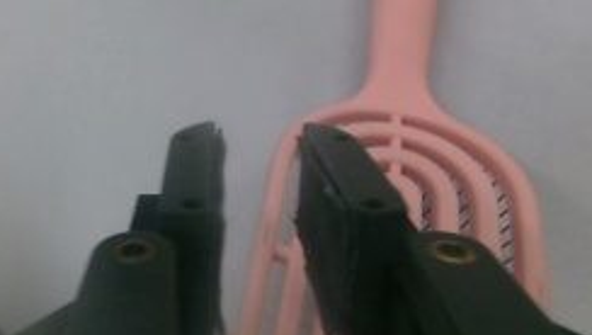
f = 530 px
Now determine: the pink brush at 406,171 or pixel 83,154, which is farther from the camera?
That would be pixel 83,154.
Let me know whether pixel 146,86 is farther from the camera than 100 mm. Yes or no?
yes
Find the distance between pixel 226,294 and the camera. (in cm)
I'd say 17.7 cm.
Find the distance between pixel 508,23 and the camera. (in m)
Estimated at 0.220 m.
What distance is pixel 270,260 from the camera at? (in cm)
About 14.0 cm from the camera.
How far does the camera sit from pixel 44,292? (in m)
I'd say 0.178 m.
